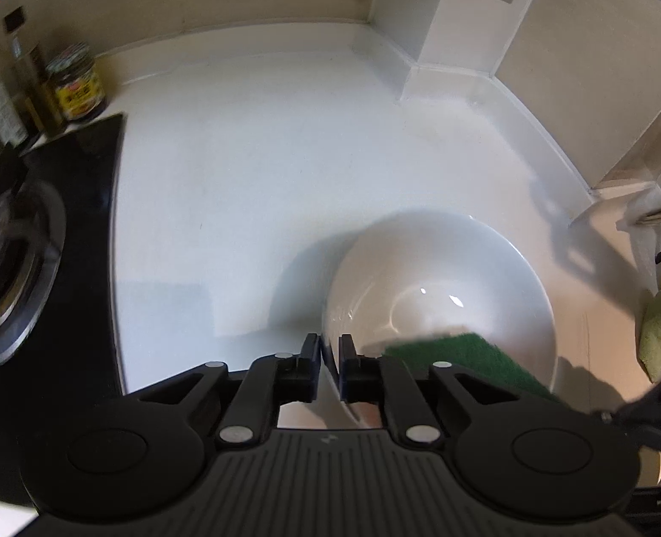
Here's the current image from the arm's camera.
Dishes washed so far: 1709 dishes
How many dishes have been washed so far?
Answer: 1709 dishes
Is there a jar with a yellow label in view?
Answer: Yes, there is.
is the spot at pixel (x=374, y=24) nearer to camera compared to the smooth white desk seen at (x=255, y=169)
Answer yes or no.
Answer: no
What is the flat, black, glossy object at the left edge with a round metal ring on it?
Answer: It is a stove top with a burner.
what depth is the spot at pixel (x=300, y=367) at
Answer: around 10.4 cm
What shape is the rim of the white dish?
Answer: The rim of the white dish is round.
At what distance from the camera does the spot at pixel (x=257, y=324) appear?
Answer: around 22.1 cm
